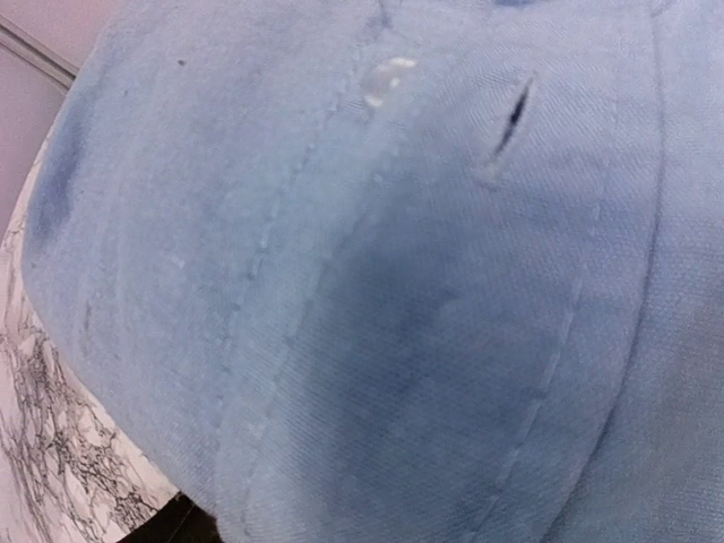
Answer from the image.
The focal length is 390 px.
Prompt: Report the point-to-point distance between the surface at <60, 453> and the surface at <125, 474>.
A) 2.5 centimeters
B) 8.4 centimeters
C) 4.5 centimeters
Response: B)

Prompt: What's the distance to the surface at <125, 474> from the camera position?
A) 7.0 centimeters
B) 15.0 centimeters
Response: B)

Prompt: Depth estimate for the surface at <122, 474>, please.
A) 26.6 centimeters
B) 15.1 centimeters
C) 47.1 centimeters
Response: B)

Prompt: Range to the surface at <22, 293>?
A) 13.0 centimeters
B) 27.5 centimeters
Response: B)

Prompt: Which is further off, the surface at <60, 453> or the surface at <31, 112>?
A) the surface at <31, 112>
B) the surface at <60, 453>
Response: A)

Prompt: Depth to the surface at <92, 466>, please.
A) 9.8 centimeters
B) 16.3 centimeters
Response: B)

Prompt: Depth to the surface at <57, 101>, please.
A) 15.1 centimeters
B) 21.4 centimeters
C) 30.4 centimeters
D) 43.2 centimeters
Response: D)

